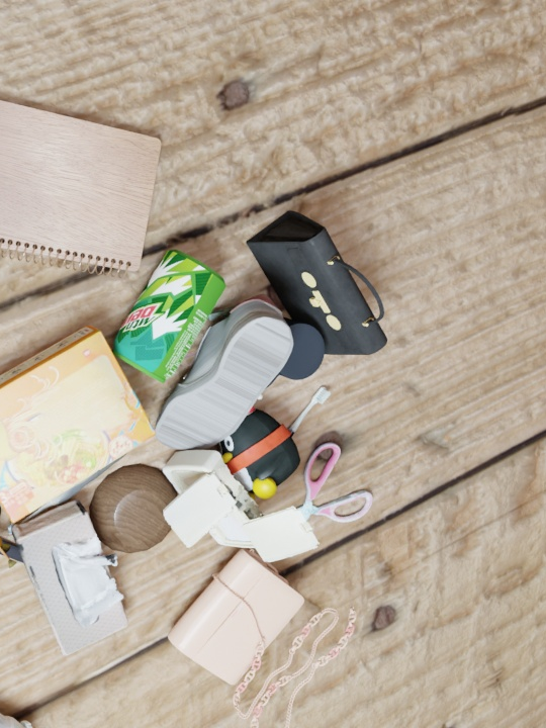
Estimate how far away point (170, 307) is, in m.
1.06
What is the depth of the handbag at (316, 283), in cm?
111.7
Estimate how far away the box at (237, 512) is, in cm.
110.7
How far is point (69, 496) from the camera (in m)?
1.12
